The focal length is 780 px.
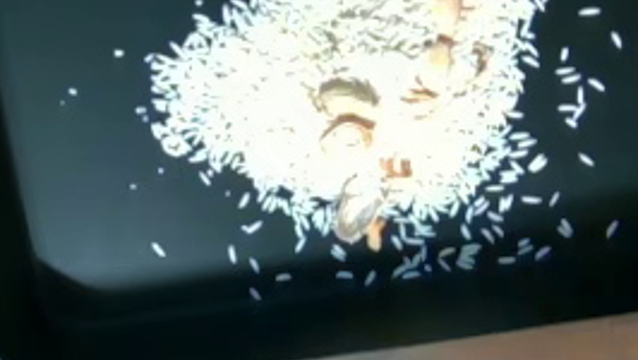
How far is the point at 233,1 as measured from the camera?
276 mm

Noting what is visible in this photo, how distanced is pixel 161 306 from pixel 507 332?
0.416 ft

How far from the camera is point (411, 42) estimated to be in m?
0.278

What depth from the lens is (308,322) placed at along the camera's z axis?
0.292m

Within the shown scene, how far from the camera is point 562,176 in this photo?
30.4 centimetres

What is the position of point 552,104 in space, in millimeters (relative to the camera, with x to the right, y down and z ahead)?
(83, -27, 298)

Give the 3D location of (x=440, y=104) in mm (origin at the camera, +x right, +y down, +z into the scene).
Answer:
(42, -26, 287)

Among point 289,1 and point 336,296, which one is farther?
point 336,296

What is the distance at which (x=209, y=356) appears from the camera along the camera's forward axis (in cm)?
27.8

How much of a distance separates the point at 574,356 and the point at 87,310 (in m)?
0.193

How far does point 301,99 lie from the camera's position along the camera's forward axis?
11.11 inches

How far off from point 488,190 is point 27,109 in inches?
6.77

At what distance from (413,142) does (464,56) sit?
1.36 inches

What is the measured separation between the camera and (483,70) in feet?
0.952

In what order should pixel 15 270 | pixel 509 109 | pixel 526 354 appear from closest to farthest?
1. pixel 15 270
2. pixel 509 109
3. pixel 526 354

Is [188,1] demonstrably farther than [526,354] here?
No

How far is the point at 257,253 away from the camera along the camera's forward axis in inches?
11.57

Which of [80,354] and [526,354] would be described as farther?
[526,354]

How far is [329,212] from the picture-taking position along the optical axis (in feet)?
0.963

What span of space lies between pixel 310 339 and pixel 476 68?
11.3 centimetres

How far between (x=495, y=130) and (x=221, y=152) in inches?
3.91

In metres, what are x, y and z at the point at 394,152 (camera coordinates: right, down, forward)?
(0.026, -0.010, 0.288)

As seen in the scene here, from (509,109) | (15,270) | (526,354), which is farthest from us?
(526,354)
